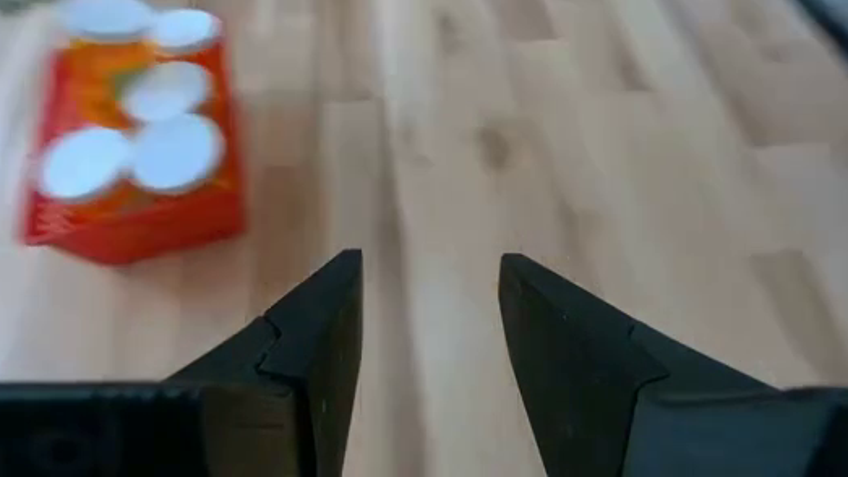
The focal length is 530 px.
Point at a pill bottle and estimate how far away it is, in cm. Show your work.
Pixel: (166, 93)
Edges: (121, 103), (210, 78)
Size in pixels = √((210 − 121)² + (103 − 78)²) = 92 px
Actual size ≈ 5.0 cm
Depth = focal length × actual size ÷ size in pixels = 530 × 5.0 ÷ 92 = 28.8 cm
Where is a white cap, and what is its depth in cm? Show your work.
Pixel: (180, 143)
Edges: (135, 154), (222, 154)
Size in pixels = 222 − 135 = 87 px
Actual size ≈ 4.4 cm
Depth = focal length × actual size ÷ size in pixels = 530 × 4.4 ÷ 87 = 26.8 cm
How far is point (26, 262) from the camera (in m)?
0.311
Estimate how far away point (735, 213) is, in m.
0.296
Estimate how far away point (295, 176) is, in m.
0.335
